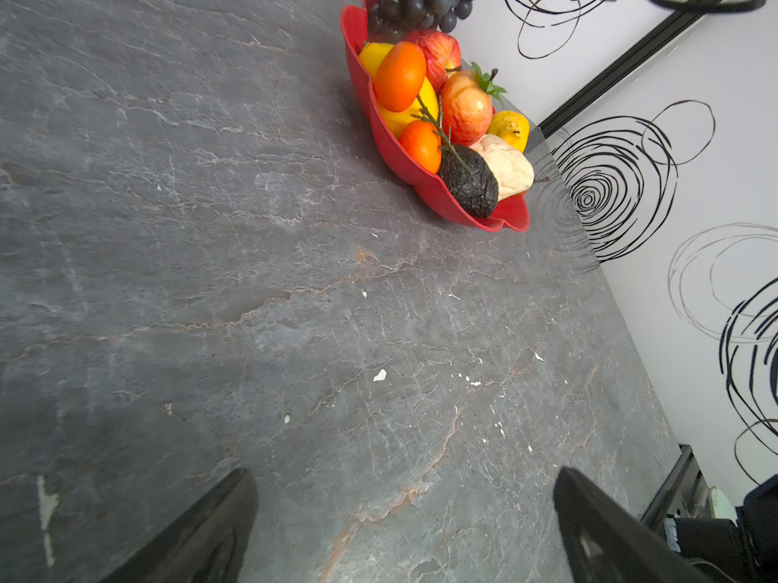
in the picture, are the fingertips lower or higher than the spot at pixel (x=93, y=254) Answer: Lower.
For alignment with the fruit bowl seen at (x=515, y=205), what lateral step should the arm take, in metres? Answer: Right by 0.125 m.
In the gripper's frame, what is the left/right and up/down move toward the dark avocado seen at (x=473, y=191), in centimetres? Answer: Right by 6.3 cm, up by 3.5 cm.
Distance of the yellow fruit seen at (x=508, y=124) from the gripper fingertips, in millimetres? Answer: 361 mm.
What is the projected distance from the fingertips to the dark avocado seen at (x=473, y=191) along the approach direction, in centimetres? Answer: 24.0 cm.
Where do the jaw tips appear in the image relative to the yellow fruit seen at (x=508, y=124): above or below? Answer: Below.
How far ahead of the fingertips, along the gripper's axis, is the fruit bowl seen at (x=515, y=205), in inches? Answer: 12.0 in.
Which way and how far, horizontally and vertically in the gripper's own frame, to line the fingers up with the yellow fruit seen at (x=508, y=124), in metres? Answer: Right by 0.115 m, up by 0.085 m.
